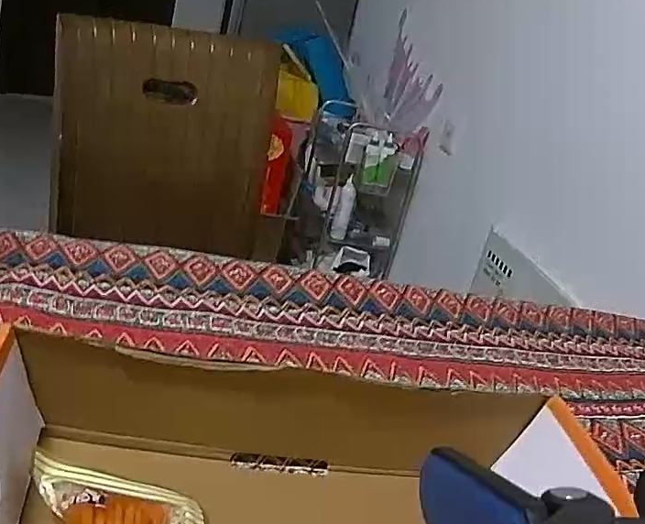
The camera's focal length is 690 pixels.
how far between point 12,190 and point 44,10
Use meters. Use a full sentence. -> The actual distance between point 12,190 and point 44,10 is close to 2.181 meters.
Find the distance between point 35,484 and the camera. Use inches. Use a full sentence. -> The camera is separated from point 35,484 by 12.4 inches.
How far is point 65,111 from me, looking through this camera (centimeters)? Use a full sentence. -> The range from the camera to point 65,111 is 101.0 centimeters.
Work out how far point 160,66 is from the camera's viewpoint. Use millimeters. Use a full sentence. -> Relative to the camera, point 160,66 sits at a depth of 1085 millimeters.
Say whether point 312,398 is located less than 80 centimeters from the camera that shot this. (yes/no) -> Yes.
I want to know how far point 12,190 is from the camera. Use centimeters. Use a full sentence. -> The camera sees point 12,190 at a depth of 267.3 centimeters.
